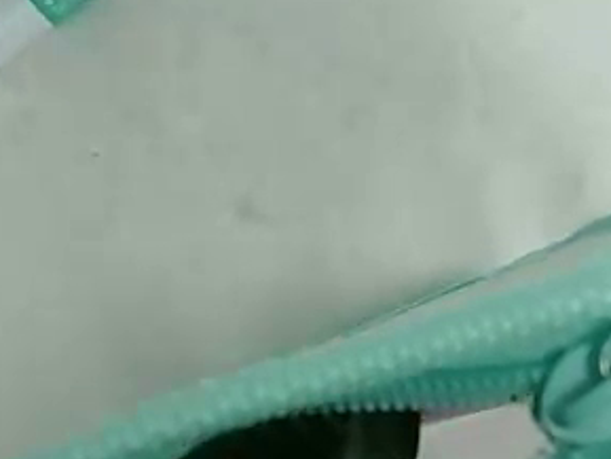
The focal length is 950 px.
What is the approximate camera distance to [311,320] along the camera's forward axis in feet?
0.959

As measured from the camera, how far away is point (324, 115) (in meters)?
0.295

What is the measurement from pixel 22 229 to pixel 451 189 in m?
0.129

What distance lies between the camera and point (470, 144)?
0.289m

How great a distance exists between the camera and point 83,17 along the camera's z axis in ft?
0.999

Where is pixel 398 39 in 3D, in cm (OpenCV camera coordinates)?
(2.8, -5.9, 29.3)

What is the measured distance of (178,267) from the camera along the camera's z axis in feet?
0.976

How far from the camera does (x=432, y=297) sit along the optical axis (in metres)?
0.286

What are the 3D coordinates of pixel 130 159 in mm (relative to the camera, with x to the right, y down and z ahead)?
(-52, -21, 301)

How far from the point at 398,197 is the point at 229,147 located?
0.176 feet

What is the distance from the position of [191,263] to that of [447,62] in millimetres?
99

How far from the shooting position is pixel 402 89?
292 millimetres

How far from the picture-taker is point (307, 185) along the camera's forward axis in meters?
0.294

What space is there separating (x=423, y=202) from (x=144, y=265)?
3.38 inches

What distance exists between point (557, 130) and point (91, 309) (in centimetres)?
15.0

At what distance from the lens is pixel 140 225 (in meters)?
0.300

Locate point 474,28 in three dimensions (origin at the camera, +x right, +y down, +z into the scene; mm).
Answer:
(52, -62, 290)

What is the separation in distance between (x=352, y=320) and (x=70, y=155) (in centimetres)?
9.8
